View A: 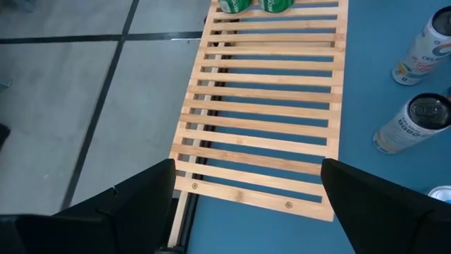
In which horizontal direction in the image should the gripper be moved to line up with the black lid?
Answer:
right
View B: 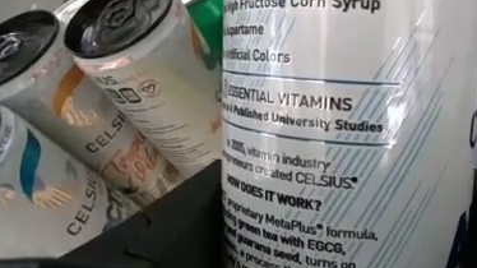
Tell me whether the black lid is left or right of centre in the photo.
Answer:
left
